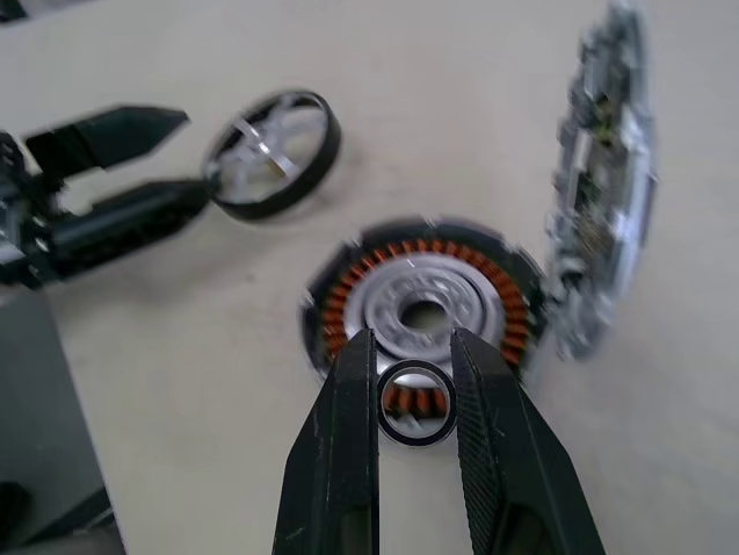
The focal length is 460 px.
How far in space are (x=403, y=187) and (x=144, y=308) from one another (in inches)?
5.55

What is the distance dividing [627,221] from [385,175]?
0.539 feet

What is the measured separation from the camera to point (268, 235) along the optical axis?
0.235 m

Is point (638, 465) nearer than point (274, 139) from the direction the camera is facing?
Yes

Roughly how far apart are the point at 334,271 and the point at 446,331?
0.167 ft

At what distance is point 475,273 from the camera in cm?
17.2

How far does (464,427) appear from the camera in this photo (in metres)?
0.079

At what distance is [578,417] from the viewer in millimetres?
151

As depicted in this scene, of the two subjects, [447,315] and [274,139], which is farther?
[274,139]

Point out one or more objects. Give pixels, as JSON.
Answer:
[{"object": "small thin ring", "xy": [417, 402]}]

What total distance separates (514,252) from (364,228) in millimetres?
78

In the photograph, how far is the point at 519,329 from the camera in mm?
157

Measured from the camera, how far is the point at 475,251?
7.08 inches

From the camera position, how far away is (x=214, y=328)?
200 millimetres

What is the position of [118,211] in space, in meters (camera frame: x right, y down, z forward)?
(-0.102, -0.027, 0.184)

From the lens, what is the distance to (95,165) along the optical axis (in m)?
0.230

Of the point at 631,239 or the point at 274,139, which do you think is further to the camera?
the point at 274,139

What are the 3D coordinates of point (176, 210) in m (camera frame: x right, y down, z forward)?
(-0.083, -0.029, 0.194)
